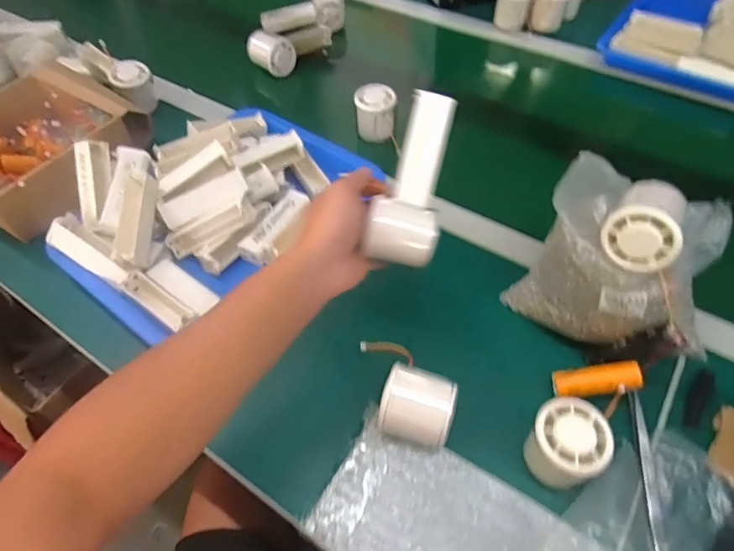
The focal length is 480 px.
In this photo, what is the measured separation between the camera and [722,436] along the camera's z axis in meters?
0.426

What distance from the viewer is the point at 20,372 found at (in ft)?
3.541

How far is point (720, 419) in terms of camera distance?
433 millimetres

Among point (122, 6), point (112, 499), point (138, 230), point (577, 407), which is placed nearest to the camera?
point (112, 499)

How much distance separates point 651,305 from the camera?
404 mm

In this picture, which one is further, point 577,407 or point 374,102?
point 374,102

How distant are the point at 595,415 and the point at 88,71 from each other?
86.2 centimetres

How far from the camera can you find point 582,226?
16.94 inches

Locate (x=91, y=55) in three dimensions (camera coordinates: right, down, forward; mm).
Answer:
(-438, -349, 765)

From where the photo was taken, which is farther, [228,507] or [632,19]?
[632,19]

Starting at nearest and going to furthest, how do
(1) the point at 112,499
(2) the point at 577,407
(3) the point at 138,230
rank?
(1) the point at 112,499 → (2) the point at 577,407 → (3) the point at 138,230

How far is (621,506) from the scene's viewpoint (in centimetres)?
39.5

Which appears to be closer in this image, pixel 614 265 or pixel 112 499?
pixel 112 499

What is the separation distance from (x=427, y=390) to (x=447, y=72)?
799 millimetres

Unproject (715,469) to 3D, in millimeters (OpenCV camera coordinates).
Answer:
(302, 167, 417)

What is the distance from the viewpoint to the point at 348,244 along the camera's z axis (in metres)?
0.391

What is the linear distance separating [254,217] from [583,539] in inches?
17.39

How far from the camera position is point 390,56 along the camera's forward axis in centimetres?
106.9

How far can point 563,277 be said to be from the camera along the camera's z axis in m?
0.450

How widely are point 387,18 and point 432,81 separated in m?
0.181

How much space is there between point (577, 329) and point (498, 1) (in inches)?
26.57

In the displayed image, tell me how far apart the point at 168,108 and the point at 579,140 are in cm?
95.8

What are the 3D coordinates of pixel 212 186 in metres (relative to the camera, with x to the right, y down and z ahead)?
(-0.177, -0.103, 0.554)
